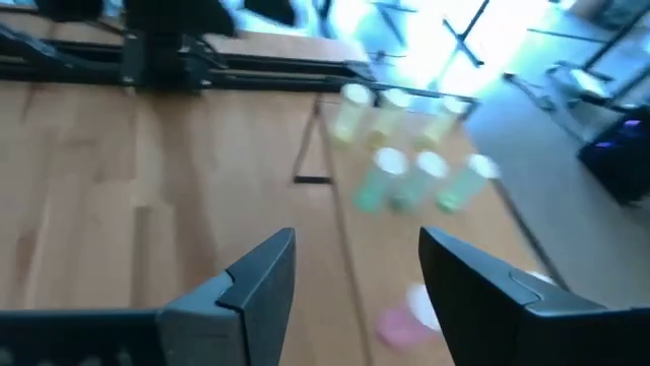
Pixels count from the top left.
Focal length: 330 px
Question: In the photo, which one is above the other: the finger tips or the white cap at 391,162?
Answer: the white cap at 391,162

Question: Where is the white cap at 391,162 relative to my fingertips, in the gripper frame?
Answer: right 3.9 centimeters; down 2.5 centimeters; forward 17.2 centimeters

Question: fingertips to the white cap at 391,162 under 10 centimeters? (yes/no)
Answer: no

